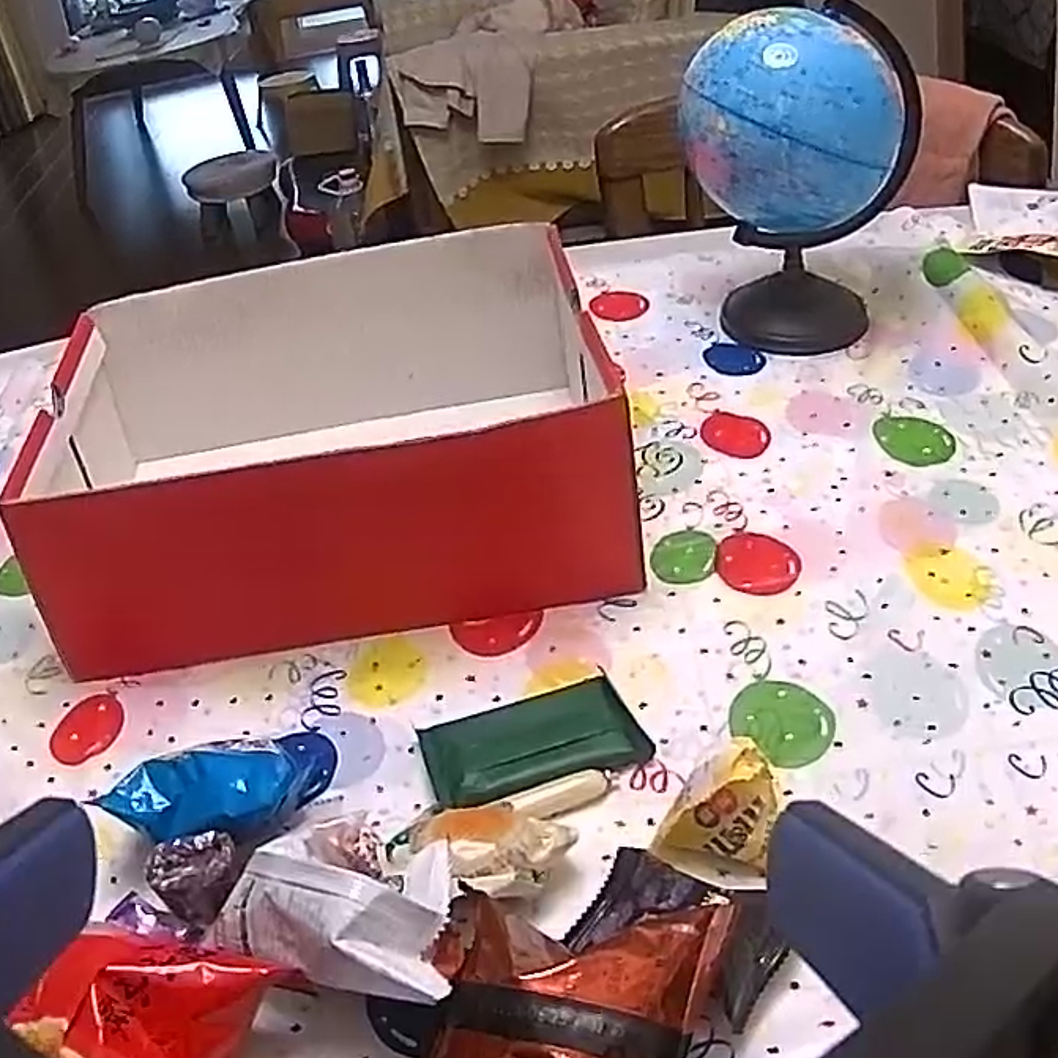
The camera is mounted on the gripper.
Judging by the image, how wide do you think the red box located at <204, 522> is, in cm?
26.7 centimeters.
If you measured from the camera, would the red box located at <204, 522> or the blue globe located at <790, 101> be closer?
The red box.
